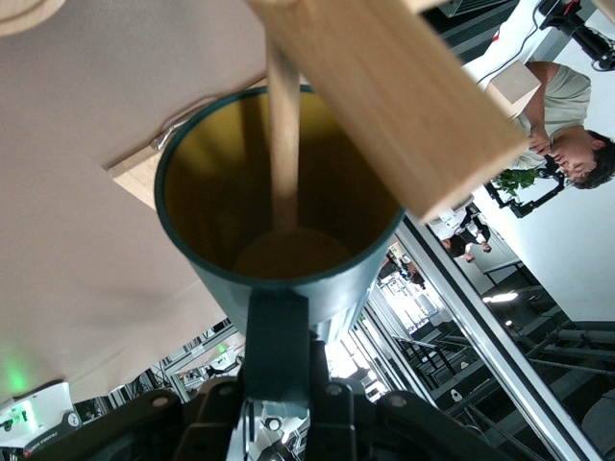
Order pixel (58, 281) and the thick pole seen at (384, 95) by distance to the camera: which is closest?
thick pole seen at (384, 95)

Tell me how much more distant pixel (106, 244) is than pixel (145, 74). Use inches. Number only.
8.6

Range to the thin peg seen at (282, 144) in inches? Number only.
4.7

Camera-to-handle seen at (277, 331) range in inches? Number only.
4.0

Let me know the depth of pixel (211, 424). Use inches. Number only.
3.7

